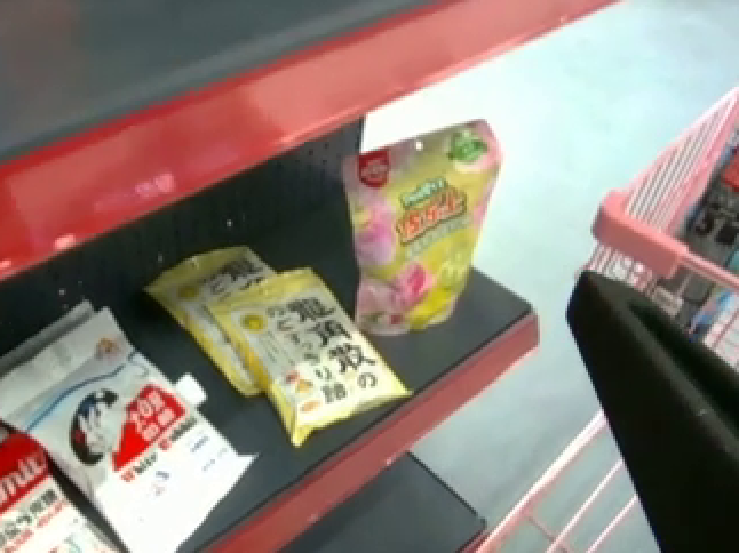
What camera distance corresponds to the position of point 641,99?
2442 millimetres

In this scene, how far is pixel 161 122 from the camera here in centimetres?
31.6

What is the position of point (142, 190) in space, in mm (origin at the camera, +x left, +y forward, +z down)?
(99, 316, -37)

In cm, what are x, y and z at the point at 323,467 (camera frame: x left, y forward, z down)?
(4.3, 67.1, 17.5)

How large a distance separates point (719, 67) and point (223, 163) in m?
2.641

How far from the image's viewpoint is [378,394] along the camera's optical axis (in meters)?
0.724

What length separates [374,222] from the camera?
0.719 m

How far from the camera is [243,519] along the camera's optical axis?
0.619 m

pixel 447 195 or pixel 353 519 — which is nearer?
pixel 447 195

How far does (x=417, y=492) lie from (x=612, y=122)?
1.553 meters

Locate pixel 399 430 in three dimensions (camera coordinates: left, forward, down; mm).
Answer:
(-26, 730, 151)

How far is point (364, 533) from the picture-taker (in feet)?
3.428

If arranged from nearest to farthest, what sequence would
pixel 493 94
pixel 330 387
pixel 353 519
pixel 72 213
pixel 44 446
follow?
pixel 72 213
pixel 44 446
pixel 330 387
pixel 353 519
pixel 493 94

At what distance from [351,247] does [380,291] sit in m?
0.147

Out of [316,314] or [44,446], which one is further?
[316,314]

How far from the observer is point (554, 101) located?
236.0 centimetres

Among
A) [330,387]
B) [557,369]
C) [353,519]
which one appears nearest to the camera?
[330,387]

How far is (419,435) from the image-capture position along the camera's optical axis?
75.5cm

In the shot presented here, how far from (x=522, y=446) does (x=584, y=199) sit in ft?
2.944

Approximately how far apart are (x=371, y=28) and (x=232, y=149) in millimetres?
101

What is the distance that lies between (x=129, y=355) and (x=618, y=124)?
1.948m

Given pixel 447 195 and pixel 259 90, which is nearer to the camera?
pixel 259 90

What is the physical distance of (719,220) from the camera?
64.3 centimetres
